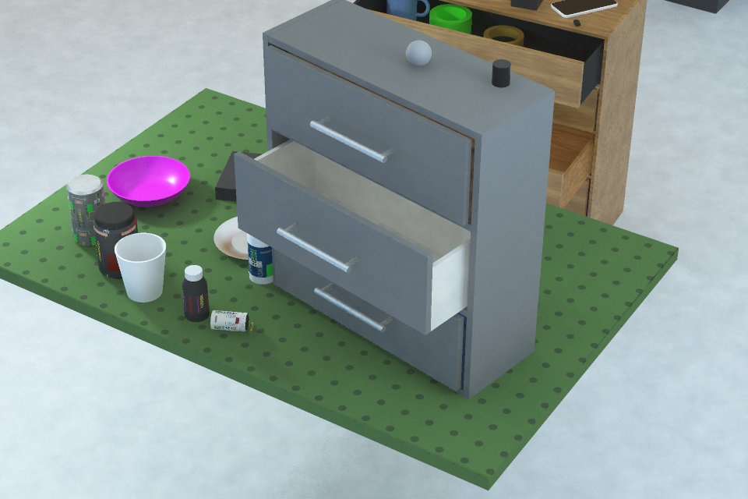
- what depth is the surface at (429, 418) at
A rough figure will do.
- 8 ft
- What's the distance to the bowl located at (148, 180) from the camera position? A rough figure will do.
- 10 ft
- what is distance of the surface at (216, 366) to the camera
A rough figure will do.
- 9 ft
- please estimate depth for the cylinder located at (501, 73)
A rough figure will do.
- 8 ft
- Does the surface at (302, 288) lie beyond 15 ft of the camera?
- no
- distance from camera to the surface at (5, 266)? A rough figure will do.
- 9 ft
